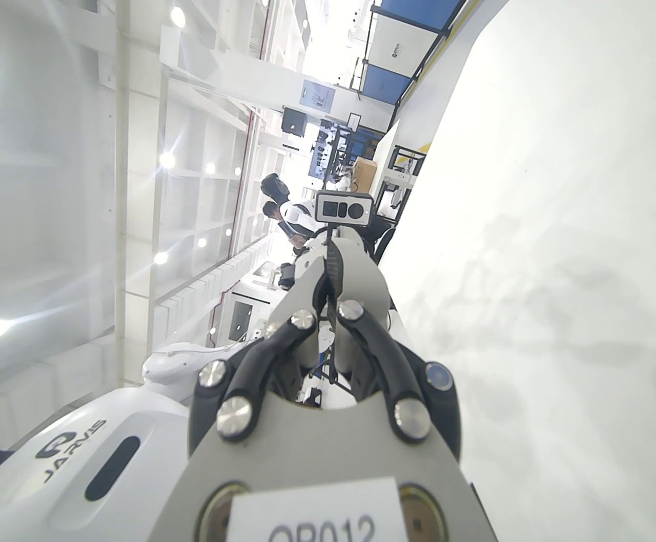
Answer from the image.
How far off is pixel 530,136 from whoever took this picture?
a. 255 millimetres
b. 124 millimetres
a.

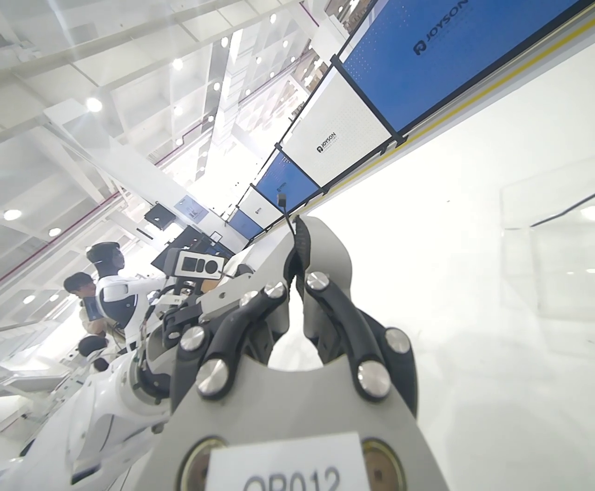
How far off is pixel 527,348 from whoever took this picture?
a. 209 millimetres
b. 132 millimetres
b.

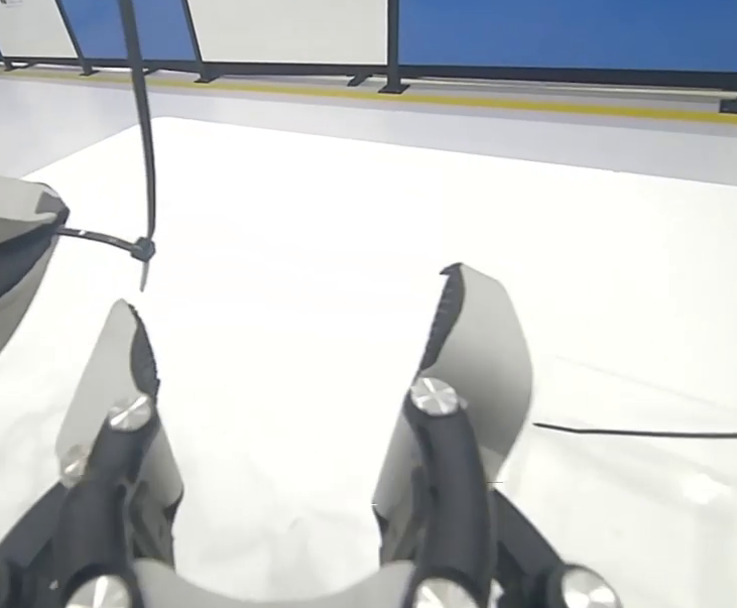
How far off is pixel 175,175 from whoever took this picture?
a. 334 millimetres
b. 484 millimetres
b.

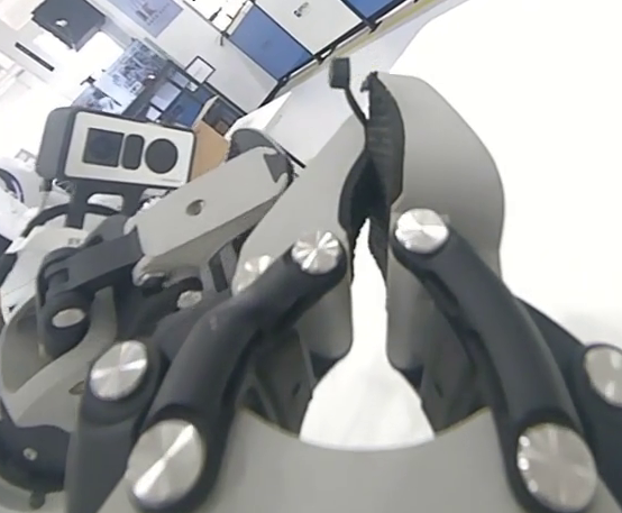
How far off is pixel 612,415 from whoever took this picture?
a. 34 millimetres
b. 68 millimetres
b.

